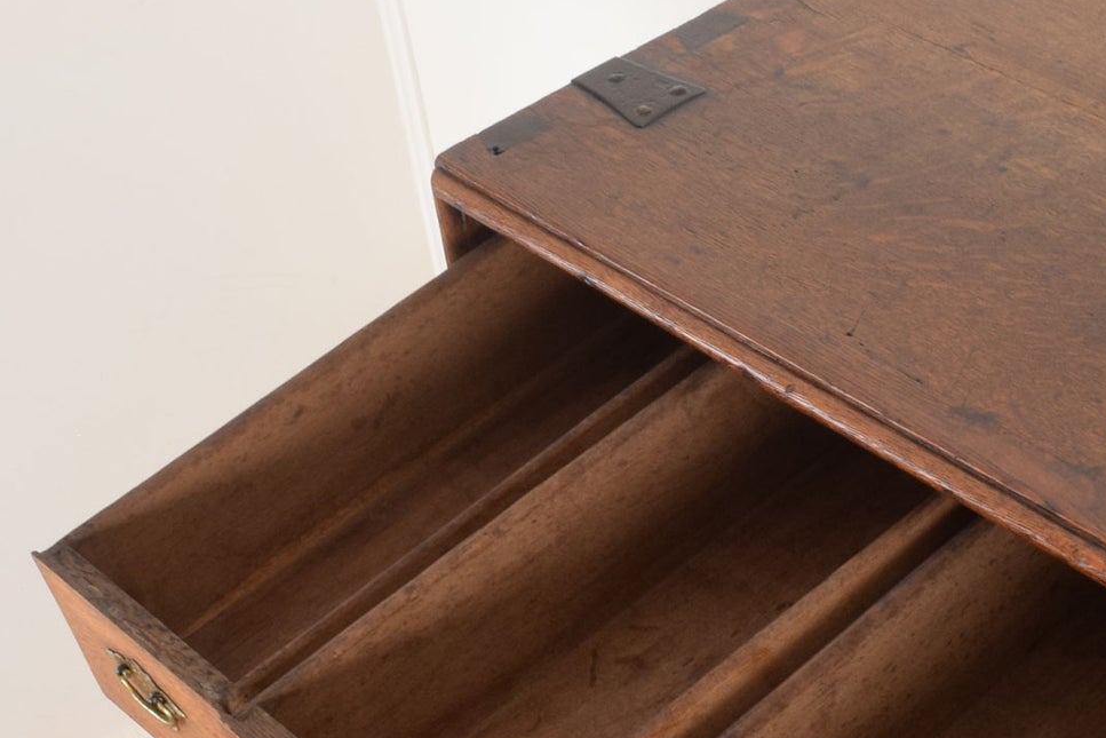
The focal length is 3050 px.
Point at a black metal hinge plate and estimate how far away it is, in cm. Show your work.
Pixel: (638, 90)
Edge pixels: (575, 79), (702, 96)
Apparent size = √((702 - 575)² + (96 - 79)²) = 128 px
Actual size ≈ 6.5 cm
Depth = focal length × actual size / apparent size = 3050 × 6.5 / 128 = 154.9 cm
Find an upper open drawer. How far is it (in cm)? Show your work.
Pixel: (479, 592)
Edge pixels: (129, 711), (876, 460)
Apparent size = √((876 - 129)² + (711 - 460)²) = 788 px
Actual size ≈ 39.9 cm
Depth = focal length × actual size / apparent size = 3050 × 39.9 / 788 = 154.4 cm
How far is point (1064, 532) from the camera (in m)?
1.303
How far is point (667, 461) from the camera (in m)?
1.559
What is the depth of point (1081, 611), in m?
1.555
